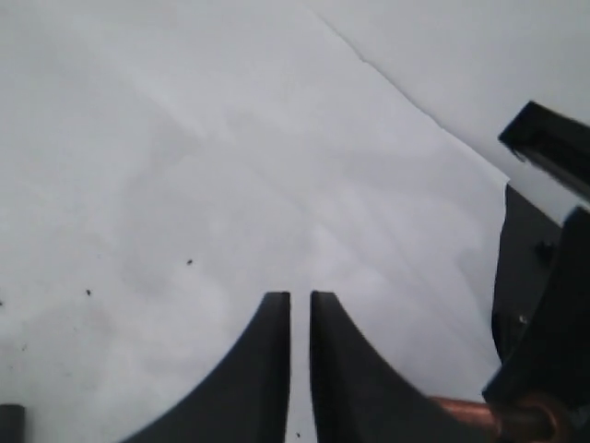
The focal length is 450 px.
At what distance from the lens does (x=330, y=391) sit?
0.249 feet

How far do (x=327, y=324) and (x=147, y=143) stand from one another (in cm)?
27.3

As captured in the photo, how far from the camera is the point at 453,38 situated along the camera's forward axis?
600 mm

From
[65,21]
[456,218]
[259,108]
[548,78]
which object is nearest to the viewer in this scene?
[65,21]

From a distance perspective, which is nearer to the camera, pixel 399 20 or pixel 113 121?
pixel 113 121

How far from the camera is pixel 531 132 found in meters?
0.175

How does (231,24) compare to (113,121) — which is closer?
(113,121)

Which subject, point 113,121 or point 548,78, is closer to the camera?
point 113,121

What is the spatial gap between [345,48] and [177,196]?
1.301 ft

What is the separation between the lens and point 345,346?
8.7cm

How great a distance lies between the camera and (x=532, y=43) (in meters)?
0.565

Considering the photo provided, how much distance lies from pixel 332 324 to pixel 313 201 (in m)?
0.297

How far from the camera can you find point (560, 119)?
16.6 centimetres

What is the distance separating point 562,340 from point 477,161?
19.45 inches

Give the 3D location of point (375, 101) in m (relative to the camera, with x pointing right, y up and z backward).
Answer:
(0.100, 0.125, -0.571)

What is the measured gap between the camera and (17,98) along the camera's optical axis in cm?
30.0

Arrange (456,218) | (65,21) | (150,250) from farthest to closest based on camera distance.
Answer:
(456,218)
(65,21)
(150,250)

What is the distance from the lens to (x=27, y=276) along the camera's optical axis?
0.238 meters

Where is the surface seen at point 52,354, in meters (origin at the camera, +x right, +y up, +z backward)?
(-0.118, -0.074, -0.223)

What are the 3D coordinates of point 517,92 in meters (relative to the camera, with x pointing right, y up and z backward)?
(0.287, 0.141, -0.593)

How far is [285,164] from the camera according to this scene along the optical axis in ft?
1.319

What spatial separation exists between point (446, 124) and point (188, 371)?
0.516 metres

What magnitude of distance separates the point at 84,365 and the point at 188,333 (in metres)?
0.056
